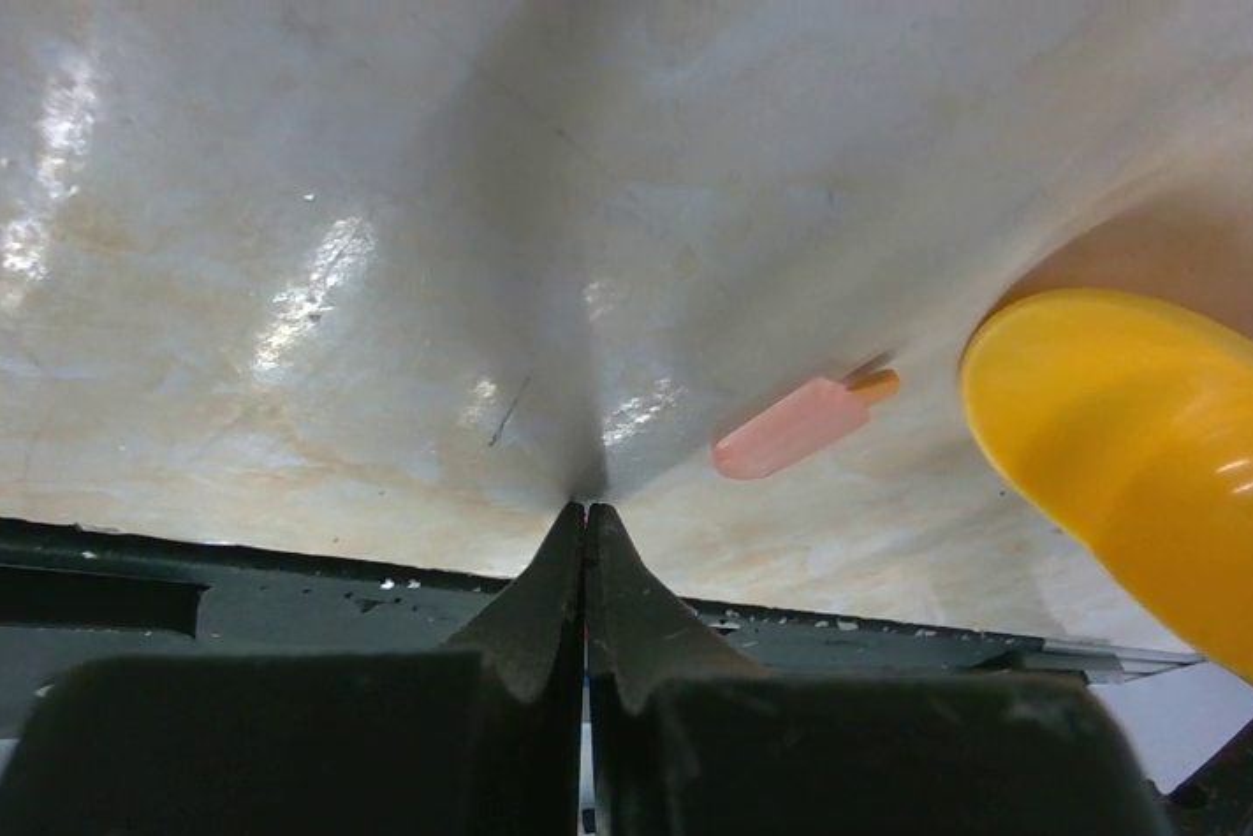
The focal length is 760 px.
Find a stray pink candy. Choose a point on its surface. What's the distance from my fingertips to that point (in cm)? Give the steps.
Where the fingertips would meet: at (588, 521), depth ~ 14.9 cm
Stray pink candy: at (820, 412), depth ~ 12.9 cm
Forward = object depth - fingertip depth = 12.9 - 14.9 = -2.0 cm
Right of the fingertips ~ 4.0 cm
Down from the fingertips ~ -2.1 cm
Total distance = sqrt(forward**2 + right**2 + down**2) = sqrt((-2.0)**2 + 4.0**2 + (-2.1)**2) = 4.9 cm
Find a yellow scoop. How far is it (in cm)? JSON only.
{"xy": [1143, 418], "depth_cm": 12.8}
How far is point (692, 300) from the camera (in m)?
0.099
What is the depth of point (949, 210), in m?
0.092
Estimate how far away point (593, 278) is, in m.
0.092
